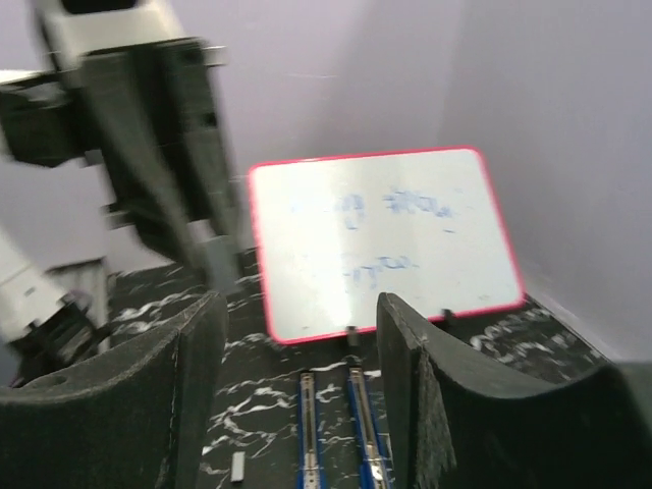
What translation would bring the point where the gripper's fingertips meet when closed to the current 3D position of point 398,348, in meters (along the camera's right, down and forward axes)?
(0.027, 0.006, -0.041)

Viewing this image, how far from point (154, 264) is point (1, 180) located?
0.909 ft

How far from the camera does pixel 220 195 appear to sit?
0.218 meters

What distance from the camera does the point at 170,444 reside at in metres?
0.093

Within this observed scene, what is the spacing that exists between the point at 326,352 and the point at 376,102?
1.676ft

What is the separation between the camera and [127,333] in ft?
2.259

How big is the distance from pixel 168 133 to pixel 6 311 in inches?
15.45

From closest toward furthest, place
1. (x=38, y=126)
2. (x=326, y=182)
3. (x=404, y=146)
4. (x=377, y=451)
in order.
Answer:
1. (x=38, y=126)
2. (x=377, y=451)
3. (x=326, y=182)
4. (x=404, y=146)

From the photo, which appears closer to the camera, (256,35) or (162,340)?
(162,340)

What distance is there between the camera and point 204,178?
21.6cm

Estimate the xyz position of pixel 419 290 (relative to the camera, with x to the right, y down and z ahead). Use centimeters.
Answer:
(14.5, 7.2, 69.1)

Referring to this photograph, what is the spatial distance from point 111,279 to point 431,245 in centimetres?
57.2

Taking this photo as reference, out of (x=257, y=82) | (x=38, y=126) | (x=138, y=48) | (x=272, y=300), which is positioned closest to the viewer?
(x=138, y=48)

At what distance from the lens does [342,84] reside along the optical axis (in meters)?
0.843

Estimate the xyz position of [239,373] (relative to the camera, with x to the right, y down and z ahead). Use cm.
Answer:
(-12.5, 18.6, 63.5)

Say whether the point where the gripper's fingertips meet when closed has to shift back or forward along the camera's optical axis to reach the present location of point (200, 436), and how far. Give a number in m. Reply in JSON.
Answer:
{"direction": "back", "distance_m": 0.030}

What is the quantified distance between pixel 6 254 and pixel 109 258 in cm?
36.9

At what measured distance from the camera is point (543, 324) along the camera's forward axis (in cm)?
74.4

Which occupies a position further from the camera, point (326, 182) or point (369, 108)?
point (369, 108)

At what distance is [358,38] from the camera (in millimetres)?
807

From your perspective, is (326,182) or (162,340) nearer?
(162,340)

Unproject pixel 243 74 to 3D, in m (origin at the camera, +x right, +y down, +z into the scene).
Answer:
(-0.142, -0.293, 0.764)

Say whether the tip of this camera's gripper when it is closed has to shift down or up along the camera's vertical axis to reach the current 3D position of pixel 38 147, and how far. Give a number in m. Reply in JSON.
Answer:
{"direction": "up", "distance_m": 0.088}

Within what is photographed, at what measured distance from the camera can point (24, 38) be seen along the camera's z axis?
0.636 metres

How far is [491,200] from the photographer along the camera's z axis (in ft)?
2.500

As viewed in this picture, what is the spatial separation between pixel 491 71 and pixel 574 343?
508 mm

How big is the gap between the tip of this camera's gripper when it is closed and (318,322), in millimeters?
515
